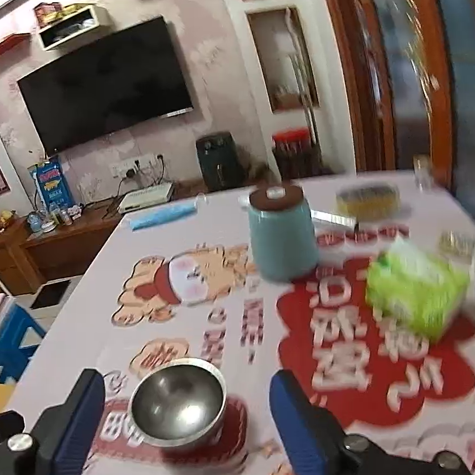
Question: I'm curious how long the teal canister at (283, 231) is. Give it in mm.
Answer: About 152 mm.

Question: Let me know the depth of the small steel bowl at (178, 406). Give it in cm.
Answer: I'd estimate 36.9 cm.

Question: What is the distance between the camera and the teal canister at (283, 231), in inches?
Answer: About 18.9 in from the camera.

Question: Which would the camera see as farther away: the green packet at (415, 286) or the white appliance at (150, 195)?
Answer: the white appliance

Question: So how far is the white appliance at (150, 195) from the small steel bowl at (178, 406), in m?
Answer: Best guess: 1.811 m.

